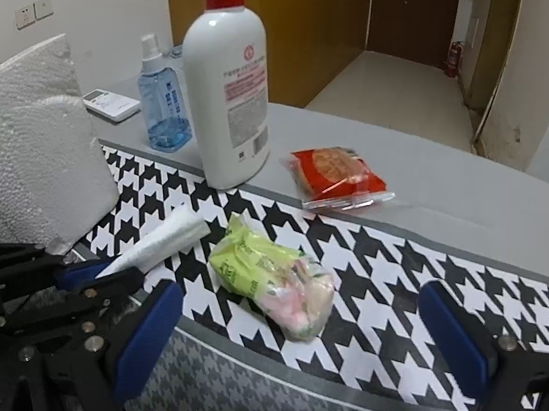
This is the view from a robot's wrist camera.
Compare the white remote with the green crumpled snack bag: which one is closer to the camera? -> green crumpled snack bag
From the image, estimate how long the green crumpled snack bag really is. (in cm) Digits only. -> 7.4
Please give distance of the white remote at (110, 104) from the green crumpled snack bag at (273, 277). (in cm) Digits only. -> 41.3
